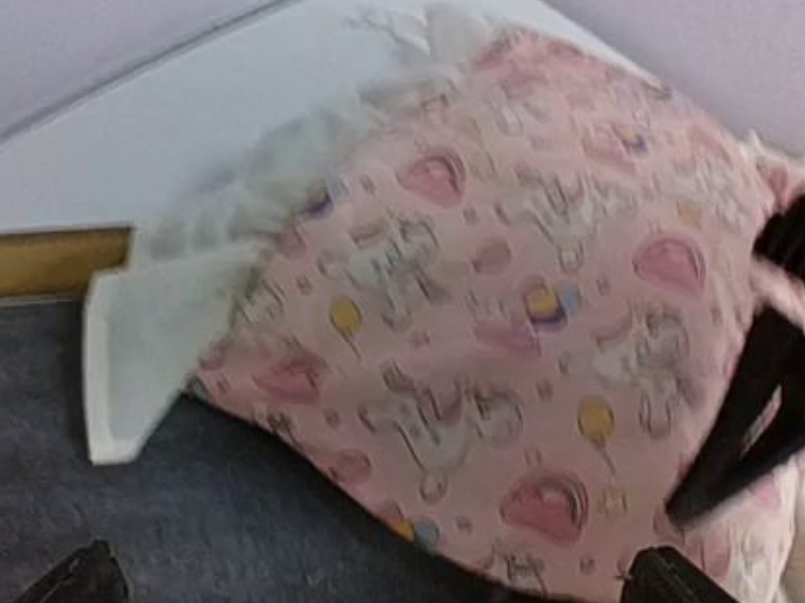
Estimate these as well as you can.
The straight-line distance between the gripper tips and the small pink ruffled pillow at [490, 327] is 19 centimeters.
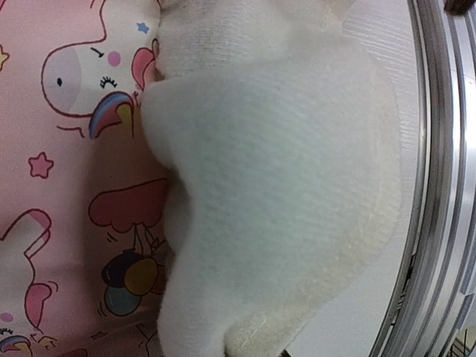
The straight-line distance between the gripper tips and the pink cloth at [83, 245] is 6 centimeters.
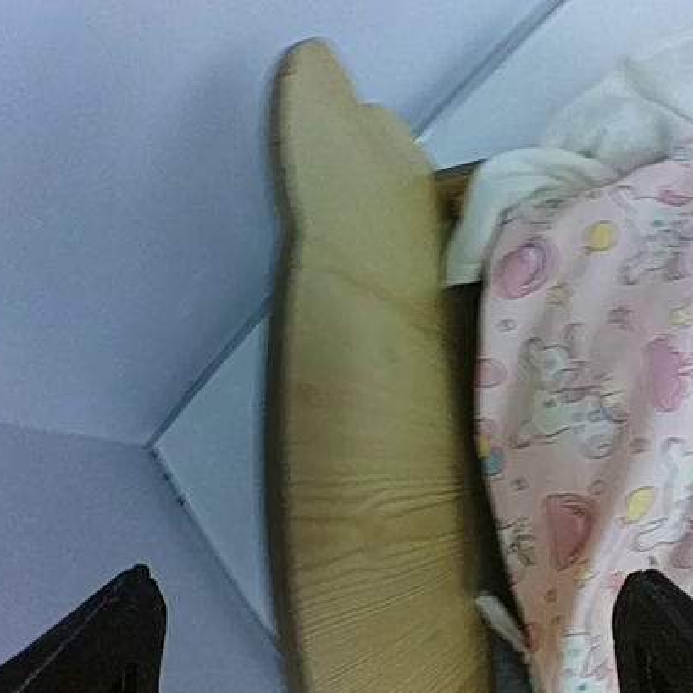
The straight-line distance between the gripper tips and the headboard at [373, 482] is 10 centimeters.
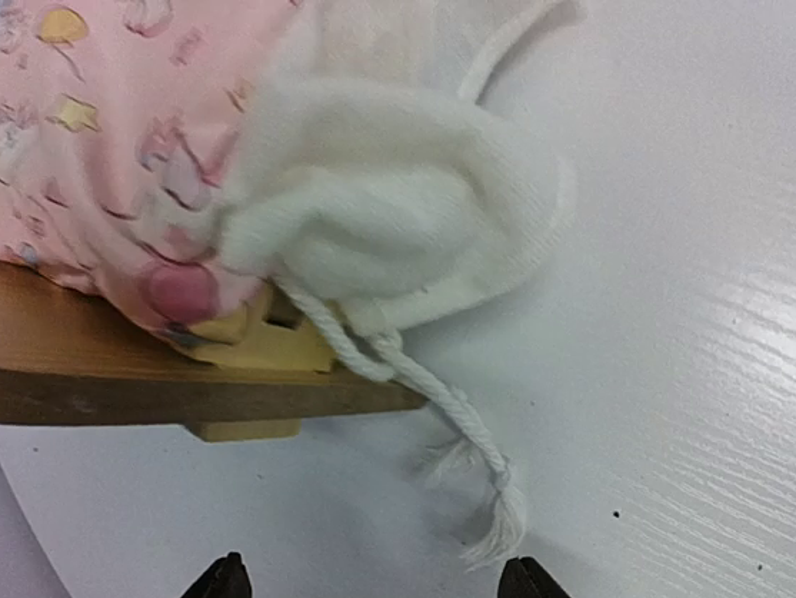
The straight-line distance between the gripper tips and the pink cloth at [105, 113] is 12 centimeters.
